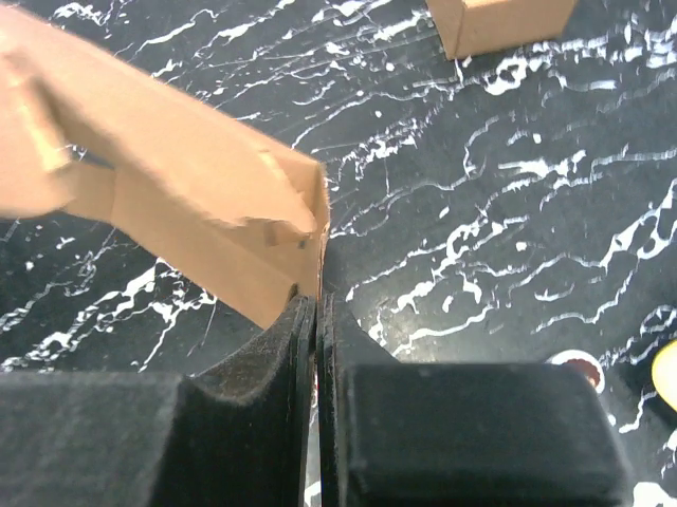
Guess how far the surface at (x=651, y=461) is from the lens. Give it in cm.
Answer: 3.1
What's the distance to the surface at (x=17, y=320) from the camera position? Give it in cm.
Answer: 32.9
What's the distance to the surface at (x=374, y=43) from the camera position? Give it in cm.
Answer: 36.7
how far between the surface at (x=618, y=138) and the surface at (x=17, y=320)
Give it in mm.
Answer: 489
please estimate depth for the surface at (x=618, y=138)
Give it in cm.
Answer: 31.2
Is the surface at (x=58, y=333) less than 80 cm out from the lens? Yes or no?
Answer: Yes.
